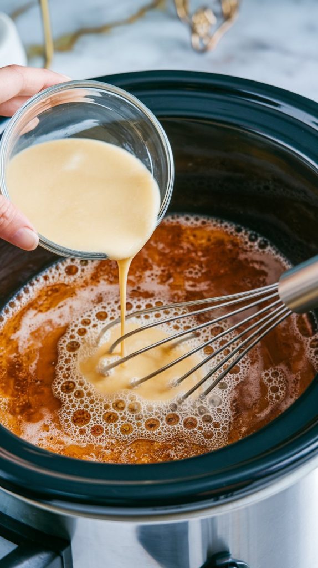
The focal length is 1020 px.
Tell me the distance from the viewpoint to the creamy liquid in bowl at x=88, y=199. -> roughly 56.7 cm
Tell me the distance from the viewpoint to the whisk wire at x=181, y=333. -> roughly 54.7 cm
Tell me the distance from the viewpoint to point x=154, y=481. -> roughly 46.6 cm
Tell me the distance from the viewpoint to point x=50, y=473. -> roughly 47.1 cm
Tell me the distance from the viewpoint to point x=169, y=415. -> roughly 59.3 cm
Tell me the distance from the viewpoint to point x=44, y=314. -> roughly 67.4 cm
